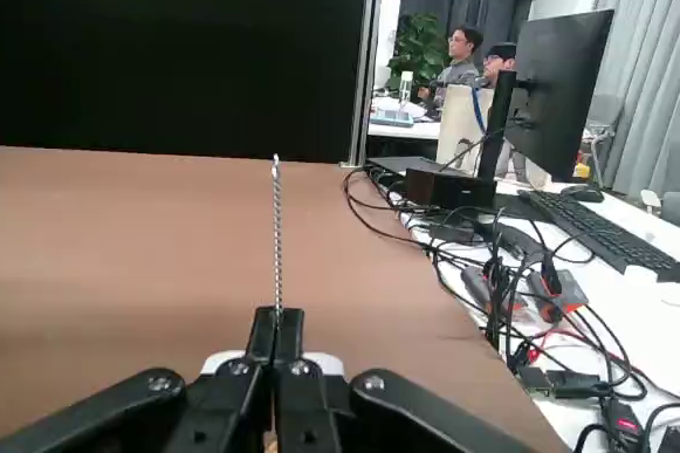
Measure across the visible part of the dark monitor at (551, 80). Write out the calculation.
Physical size ≈ 31.0 cm
Endpoints: (531, 161), (568, 16)
Size in pixels = sqrt((568 - 531)^2 + (161 - 16)^2) = 150 px
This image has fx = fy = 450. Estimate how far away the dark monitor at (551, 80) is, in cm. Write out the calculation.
Distance = focal length * physical size / size in pixels = 450 * 31.0 / 150 = 93.0 cm
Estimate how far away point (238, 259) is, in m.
0.725
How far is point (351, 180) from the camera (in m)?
1.196
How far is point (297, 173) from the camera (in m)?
1.232
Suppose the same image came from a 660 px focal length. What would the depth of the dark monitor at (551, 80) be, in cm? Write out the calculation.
Distance = focal length * physical size / size in pixels = 660 * 31.0 / 150 = 136.4 cm
